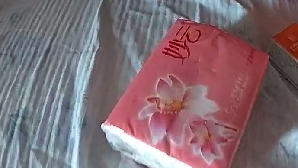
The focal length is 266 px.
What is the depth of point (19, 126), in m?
0.232
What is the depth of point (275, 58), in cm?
23.5
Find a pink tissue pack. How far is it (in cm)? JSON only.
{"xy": [186, 106], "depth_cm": 16.2}
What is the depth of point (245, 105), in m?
0.162
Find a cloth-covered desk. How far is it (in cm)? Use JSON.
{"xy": [7, 119], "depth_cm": 23.8}
